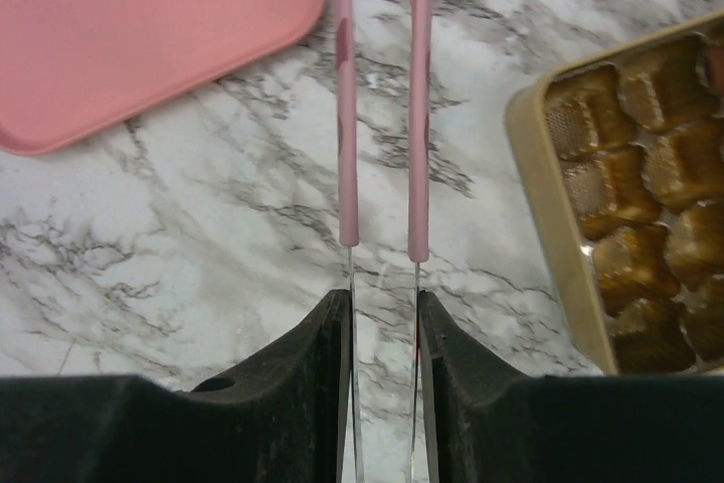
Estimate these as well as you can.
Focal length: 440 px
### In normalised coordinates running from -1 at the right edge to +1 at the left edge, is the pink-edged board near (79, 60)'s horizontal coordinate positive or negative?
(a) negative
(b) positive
(b) positive

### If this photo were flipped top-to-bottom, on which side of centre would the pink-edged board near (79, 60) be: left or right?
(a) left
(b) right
(a) left

